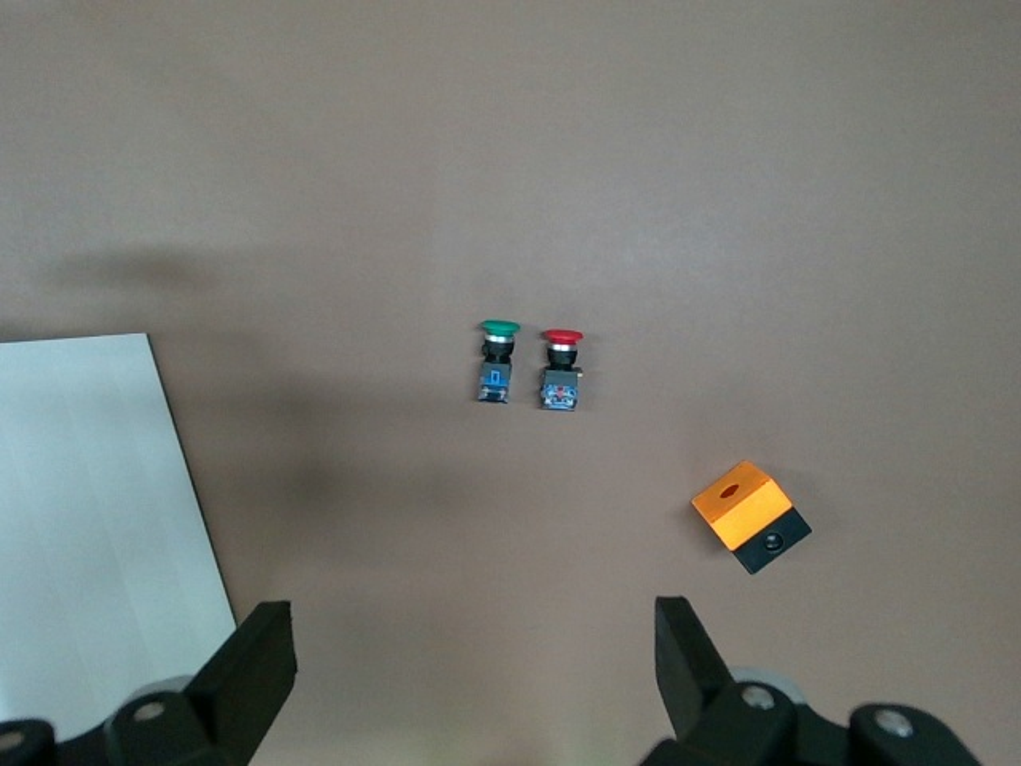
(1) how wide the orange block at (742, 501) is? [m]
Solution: approximately 0.071 m
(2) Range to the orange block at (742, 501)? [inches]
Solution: approximately 22.6 in
